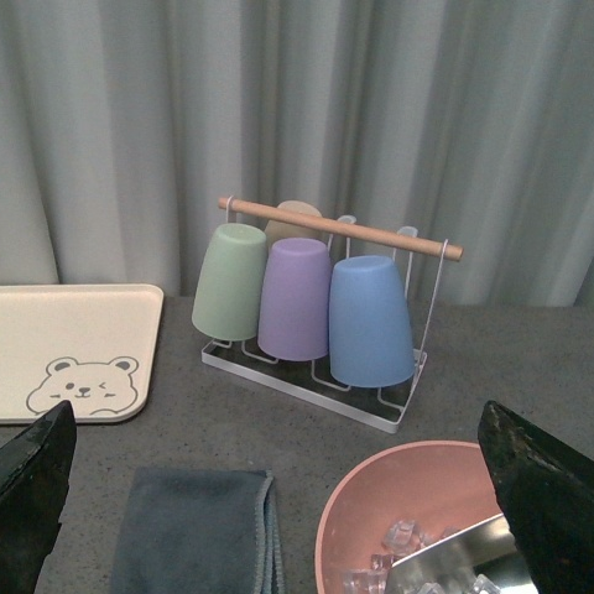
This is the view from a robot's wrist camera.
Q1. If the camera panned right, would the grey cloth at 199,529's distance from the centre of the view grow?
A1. yes

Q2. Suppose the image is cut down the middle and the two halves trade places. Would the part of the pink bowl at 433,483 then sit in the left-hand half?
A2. yes

